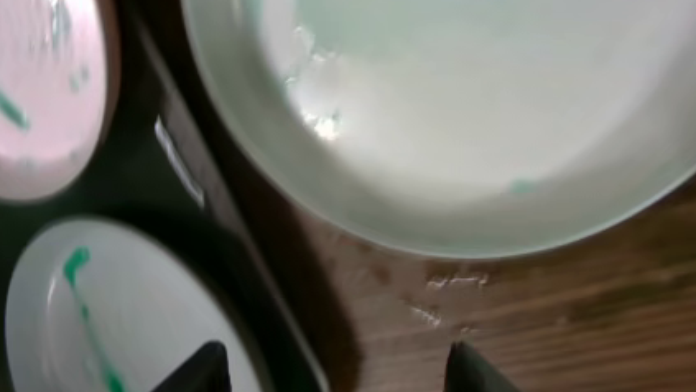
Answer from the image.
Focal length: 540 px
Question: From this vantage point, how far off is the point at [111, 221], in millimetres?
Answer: 251 millimetres.

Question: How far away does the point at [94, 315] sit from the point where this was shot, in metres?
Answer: 0.293 metres.

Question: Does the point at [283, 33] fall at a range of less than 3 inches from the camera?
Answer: Nope.

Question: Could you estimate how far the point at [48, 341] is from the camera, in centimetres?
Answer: 31.1 centimetres.

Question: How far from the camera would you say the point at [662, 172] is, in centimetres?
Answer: 15.8 centimetres.

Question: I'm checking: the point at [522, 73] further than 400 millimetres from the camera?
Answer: Nope.

